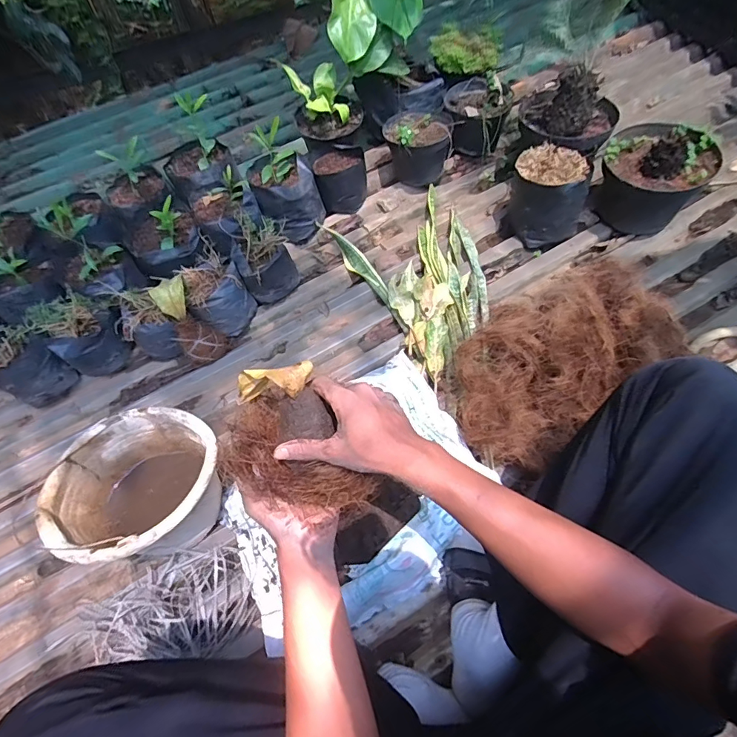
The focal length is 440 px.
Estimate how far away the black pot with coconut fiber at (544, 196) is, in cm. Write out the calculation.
Edges: (548, 142), (548, 248)
Actual span: about 23.6 cm
Span in the image = 248 - 142 = 106 px
Distance from the camera = focal length * actual span / span in the image = 440 * 23.6 / 106 = 98.0 cm
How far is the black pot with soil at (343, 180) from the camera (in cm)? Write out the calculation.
Edges: (339, 147), (339, 214)
Actual span: about 17.1 cm
Span in the image = 214 - 147 = 67 px
Distance from the camera = focal length * actual span / span in the image = 440 * 17.1 / 67 = 112.3 cm
